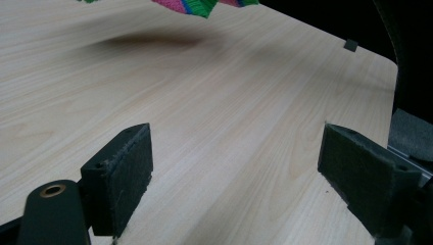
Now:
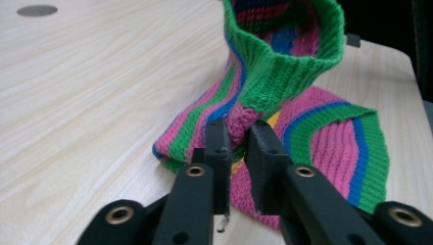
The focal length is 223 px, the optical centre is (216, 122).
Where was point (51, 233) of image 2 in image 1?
[81, 130]
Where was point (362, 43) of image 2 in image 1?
[358, 48]
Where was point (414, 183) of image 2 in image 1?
hidden
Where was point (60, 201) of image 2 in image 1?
[89, 113]
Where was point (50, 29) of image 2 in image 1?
out of view
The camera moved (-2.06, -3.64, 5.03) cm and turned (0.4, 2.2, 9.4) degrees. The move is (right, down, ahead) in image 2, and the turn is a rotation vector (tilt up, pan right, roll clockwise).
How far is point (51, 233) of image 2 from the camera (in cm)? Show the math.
Same point in image 1: (81, 130)
Lens distortion: small
Without the rotation = (81, 130) rotated by (-0.4, -2.2, -9.4) degrees = (72, 155)
Parallax in y = 155 - 233 = -78 px
Pixels from centre = 155 - 122 = 33 px
Depth = (focal length * move down - pixels from centre * move ahead) / parallax = (223 * (-3.64) - 33 * 5.03) / (-78) = (-811.72 - 165.99) / (-78) = -977.71 / (-78) = 12.5 cm
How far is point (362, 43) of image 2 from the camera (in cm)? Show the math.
Same point in image 1: (358, 48)
Lens distortion: small
Without the rotation = (358, 48) rotated by (-0.4, -2.2, -9.4) degrees = (333, 30)
Parallax in x = 333 - 362 = -29 px
Pixels from centre = 333 - 216 = 117 px
Depth = (focal length * move right - pixels from centre * move ahead) / parallax = (223 * (-2.06) - 117 * 5.03) / (-29) = (-459.38 - 588.51) / (-29) = -1047.89 / (-29) = 36.1 cm
